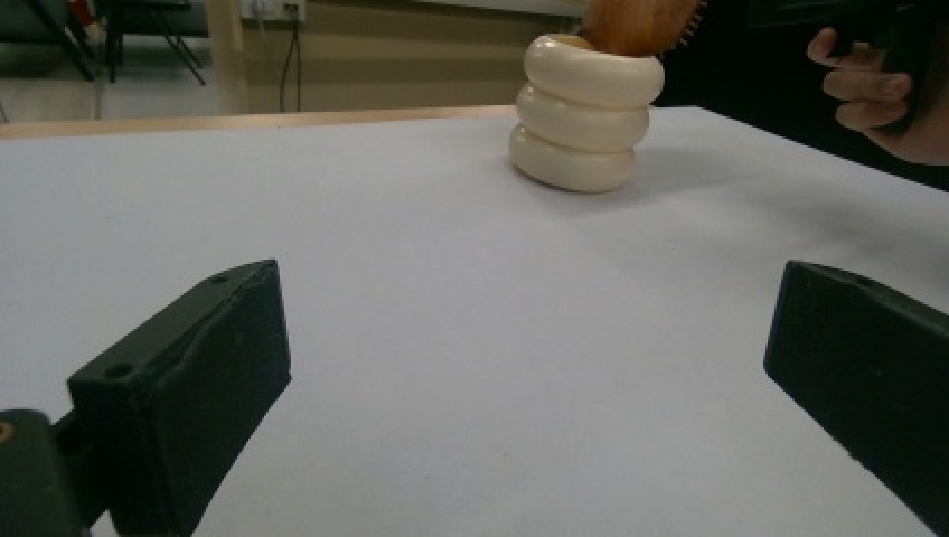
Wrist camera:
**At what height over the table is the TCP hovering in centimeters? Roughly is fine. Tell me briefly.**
The drop is 9 centimeters.

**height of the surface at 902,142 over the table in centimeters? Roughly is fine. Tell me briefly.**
It's 7 centimeters up.

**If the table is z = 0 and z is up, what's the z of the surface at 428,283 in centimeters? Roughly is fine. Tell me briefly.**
It's 0 centimeters up.

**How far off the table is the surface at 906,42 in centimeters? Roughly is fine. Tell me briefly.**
Its height is 13 centimeters.

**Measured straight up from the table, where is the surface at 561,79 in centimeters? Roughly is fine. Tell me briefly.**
Its height is 8 centimeters.

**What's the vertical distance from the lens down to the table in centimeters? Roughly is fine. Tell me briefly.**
It's 15 centimeters up.

